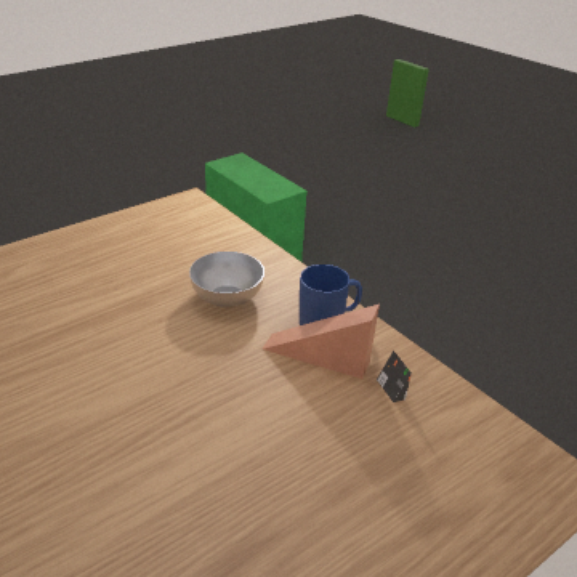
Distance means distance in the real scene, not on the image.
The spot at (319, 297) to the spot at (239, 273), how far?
roughly 0.22 m
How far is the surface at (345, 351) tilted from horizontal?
roughly 90°
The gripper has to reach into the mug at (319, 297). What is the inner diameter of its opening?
roughly 0.08 m
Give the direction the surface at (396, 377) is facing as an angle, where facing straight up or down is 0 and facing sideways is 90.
roughly 69°
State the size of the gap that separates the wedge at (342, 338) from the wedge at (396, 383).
roughly 0.02 m
